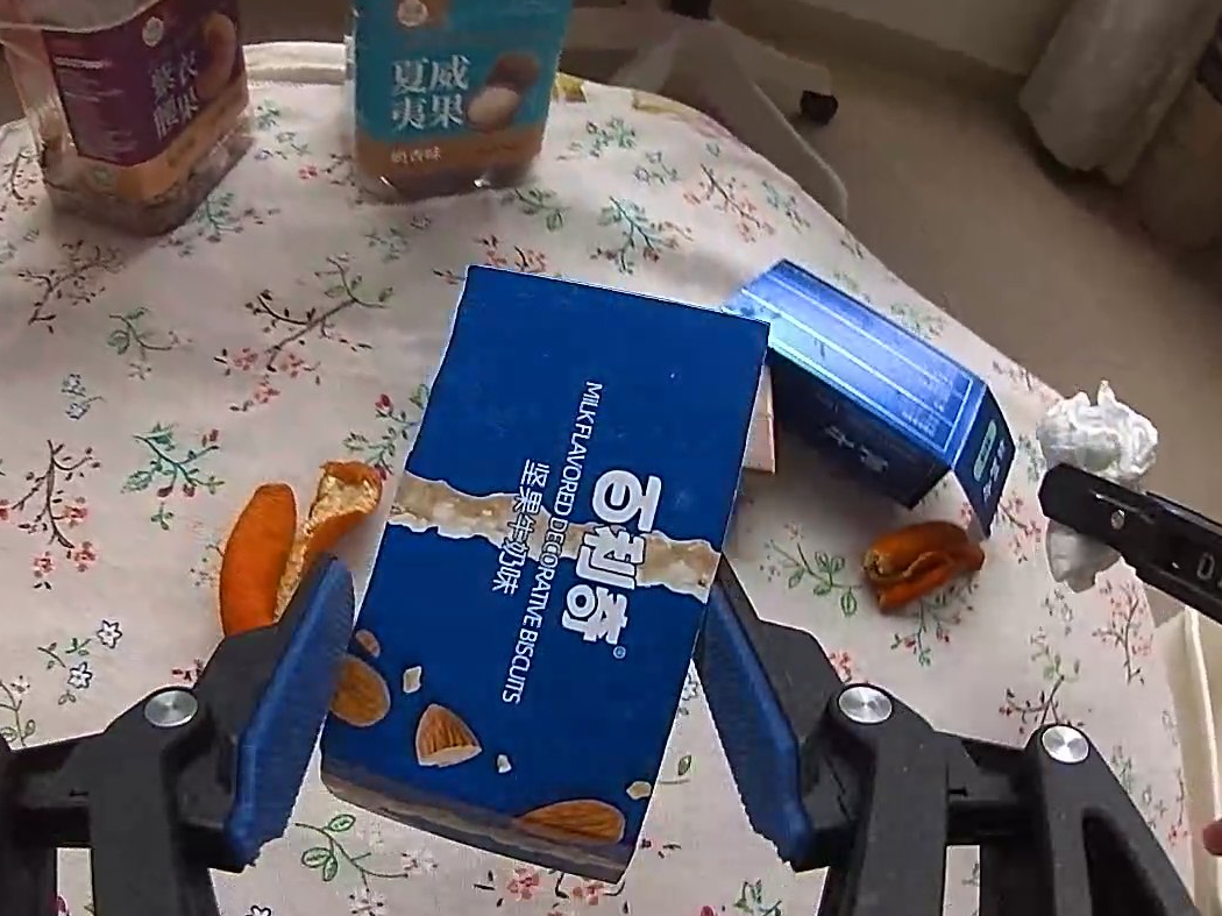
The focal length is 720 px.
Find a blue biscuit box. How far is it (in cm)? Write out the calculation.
Pixel: (567, 539)
Edge pixels: (388, 517), (706, 612)
Size in the image = √((706 − 388)² + (612 − 517)²) = 332 px
Real size ≈ 5.3 cm
Depth = focal length × real size ÷ size in the image = 720 × 5.3 ÷ 332 = 11.5 cm
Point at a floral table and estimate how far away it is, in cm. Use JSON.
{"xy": [91, 366], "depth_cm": 26.0}
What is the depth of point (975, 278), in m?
0.834
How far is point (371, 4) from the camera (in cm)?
25.1
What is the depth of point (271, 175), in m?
0.334
